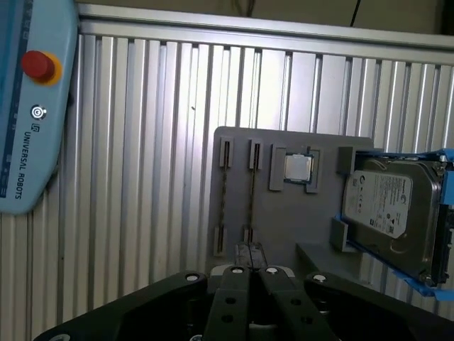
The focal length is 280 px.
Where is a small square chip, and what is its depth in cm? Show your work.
Pixel: (298, 167)
Edges: (297, 182), (299, 154)
Span in the image = sqrt((299 - 297)^2 + (182 - 154)^2) = 28 px
Physical span ≈ 3.5 cm
Distance from the camera = focal length * physical span / span in the image = 280 * 3.5 / 28 = 35.0 cm
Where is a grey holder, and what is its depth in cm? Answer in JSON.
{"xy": [284, 213], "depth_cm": 36.2}
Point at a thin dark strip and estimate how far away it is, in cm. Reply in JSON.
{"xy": [252, 199], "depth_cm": 35.5}
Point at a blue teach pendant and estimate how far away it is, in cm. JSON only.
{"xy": [28, 106], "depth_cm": 31.6}
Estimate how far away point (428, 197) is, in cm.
22.2
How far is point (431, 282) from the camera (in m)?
0.220
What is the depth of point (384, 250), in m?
0.274
